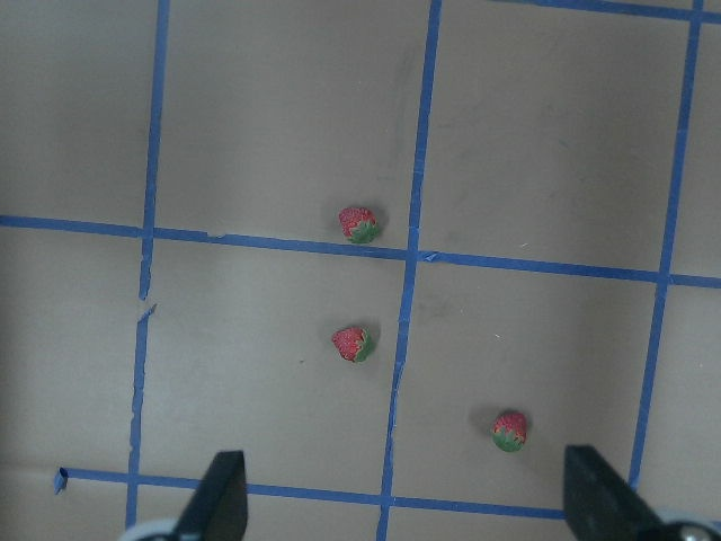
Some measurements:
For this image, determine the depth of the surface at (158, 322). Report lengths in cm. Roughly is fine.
It's about 49 centimeters away.
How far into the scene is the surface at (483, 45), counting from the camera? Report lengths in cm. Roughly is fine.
The surface at (483, 45) sits about 47 centimeters away.
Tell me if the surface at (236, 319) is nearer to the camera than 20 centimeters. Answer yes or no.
no
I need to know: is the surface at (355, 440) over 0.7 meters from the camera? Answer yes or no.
no
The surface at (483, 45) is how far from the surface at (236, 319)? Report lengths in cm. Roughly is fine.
Roughly 34 centimeters in a straight line.
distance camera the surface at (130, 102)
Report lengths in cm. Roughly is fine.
Maybe 47 centimeters.
